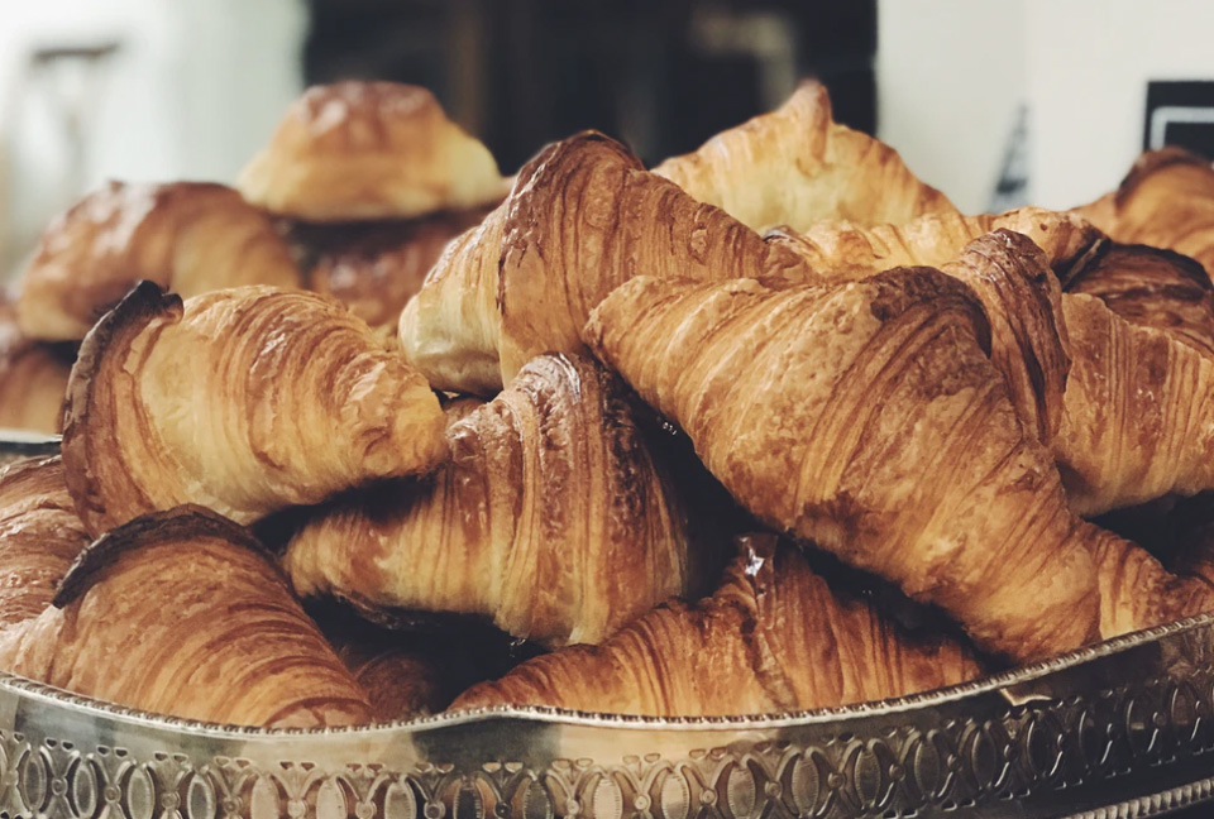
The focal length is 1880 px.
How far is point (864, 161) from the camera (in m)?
0.689
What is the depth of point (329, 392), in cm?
49.2
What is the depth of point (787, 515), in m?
0.463
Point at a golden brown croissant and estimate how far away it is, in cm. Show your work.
Pixel: (740, 654)
Endpoints: (452, 707), (960, 646)
Size in pixels = √((960 - 452)² + (707 - 646)²) = 512 px
Physical size ≈ 12.5 cm
Depth = focal length × physical size / size in pixels = 1880 × 12.5 / 512 = 45.9 cm
